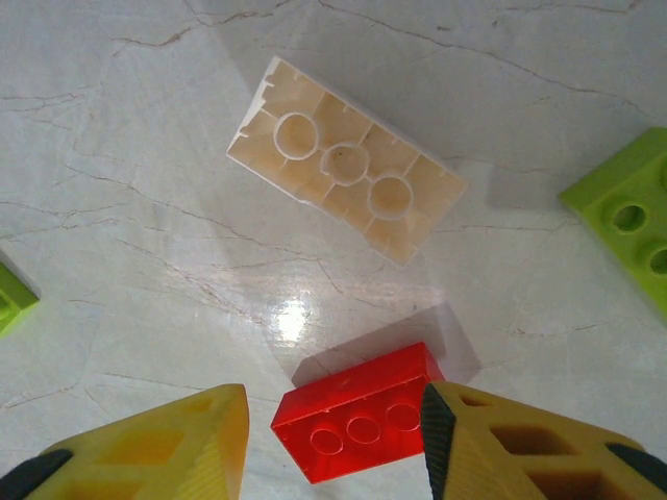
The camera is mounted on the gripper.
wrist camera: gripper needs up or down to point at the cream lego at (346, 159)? Up.
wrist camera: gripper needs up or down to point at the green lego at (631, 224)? Up.
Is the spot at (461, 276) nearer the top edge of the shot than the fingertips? Yes.
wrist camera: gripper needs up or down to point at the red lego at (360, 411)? Down.
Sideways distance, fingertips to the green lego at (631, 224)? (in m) 0.08 m right.
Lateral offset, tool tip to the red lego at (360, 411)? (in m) 0.01 m right.
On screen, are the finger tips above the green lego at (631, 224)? No.
